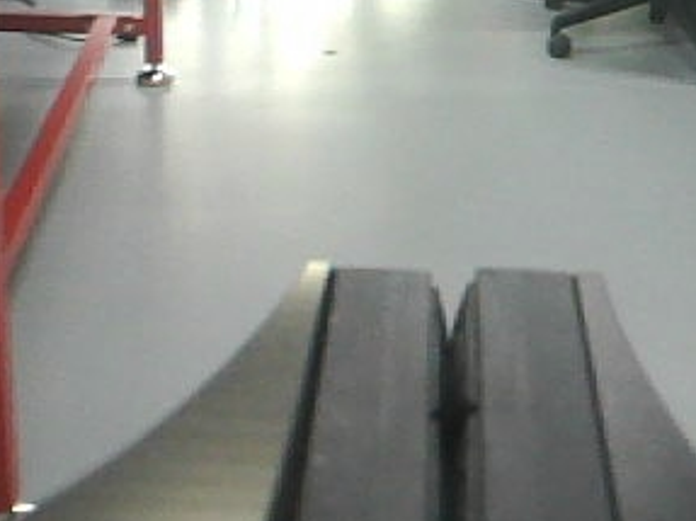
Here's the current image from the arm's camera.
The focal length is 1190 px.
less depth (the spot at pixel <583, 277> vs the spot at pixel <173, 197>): spot at pixel <583, 277>
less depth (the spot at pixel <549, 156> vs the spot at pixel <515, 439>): spot at pixel <515, 439>
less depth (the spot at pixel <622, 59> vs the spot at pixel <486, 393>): spot at pixel <486, 393>
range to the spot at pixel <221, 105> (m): 2.41
